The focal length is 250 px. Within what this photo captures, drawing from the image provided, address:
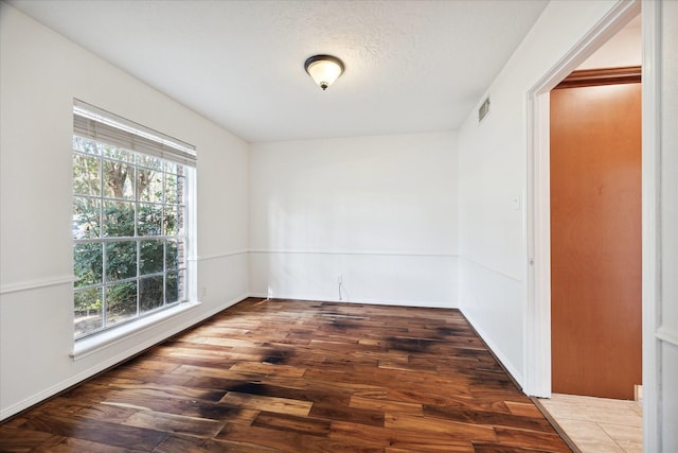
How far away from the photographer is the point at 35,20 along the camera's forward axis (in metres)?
1.71

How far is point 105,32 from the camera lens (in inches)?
71.4

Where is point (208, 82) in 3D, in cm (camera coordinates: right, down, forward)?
(-126, -139, 245)

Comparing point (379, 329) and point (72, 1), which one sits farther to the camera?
point (379, 329)

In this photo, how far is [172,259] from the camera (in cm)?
300

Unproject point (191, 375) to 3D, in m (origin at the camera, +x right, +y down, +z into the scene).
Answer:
(-1.22, 1.22, 2.10)

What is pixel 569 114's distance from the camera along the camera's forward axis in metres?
1.92

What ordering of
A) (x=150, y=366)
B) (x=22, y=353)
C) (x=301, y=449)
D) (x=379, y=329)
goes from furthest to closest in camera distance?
(x=379, y=329) > (x=150, y=366) > (x=22, y=353) > (x=301, y=449)

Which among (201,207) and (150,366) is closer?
(150,366)

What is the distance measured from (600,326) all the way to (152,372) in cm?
353

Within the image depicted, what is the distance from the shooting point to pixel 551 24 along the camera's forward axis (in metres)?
1.58

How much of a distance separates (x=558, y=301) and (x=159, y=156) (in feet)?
12.7

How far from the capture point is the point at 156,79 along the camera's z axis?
2400 millimetres

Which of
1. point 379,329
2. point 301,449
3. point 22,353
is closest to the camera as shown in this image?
point 301,449

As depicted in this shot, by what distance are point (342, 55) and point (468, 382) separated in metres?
2.78

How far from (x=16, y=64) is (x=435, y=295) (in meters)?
4.65

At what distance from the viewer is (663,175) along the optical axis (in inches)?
35.8

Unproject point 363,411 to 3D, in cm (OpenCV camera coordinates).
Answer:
(17, 123, 169)

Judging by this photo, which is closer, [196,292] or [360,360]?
[360,360]

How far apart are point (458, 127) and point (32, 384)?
193 inches

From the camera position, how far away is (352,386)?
6.40 feet

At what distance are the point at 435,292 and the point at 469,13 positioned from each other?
329 centimetres

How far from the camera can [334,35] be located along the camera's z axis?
183 cm
